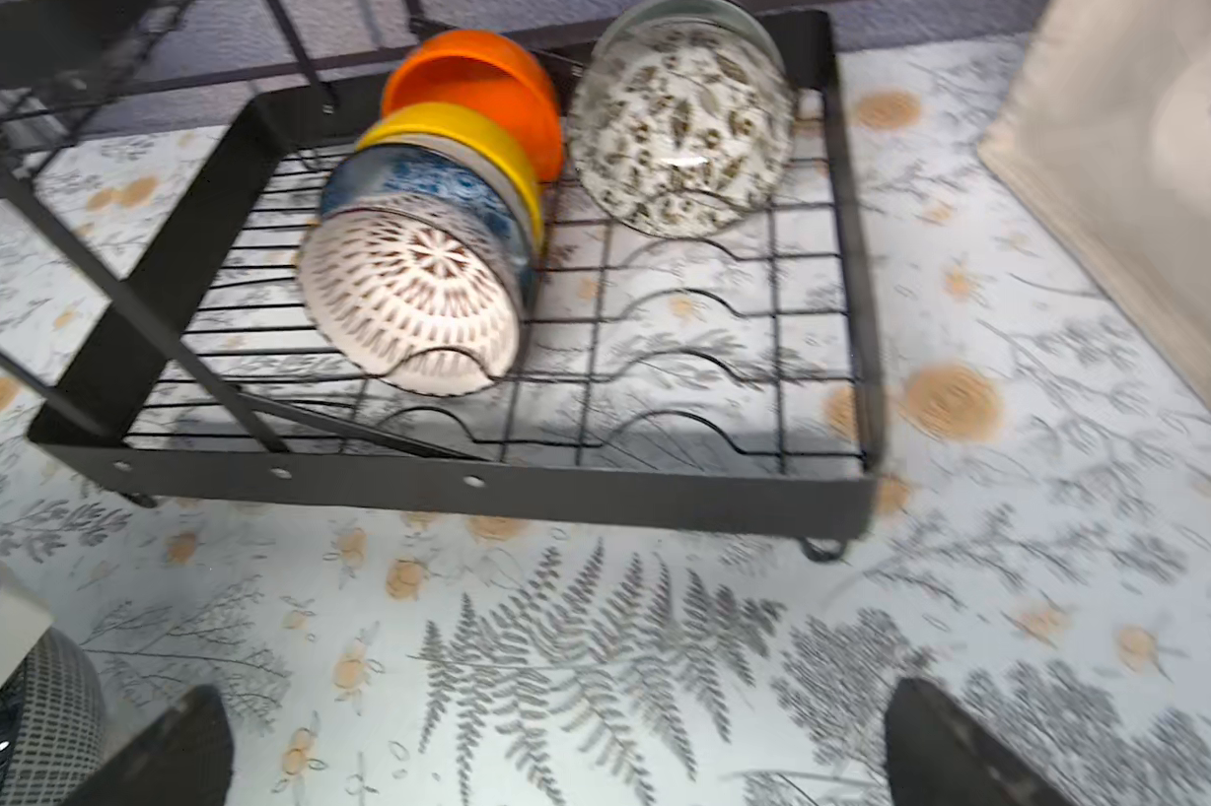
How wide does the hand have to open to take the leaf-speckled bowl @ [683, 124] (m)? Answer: 0.118
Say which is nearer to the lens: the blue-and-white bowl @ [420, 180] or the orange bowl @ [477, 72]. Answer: blue-and-white bowl
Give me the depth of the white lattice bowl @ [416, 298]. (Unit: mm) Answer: 382
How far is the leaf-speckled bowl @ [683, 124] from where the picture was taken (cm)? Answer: 35.6
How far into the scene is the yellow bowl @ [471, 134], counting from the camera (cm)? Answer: 33.3
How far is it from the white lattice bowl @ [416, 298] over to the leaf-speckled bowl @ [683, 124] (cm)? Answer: 17.3
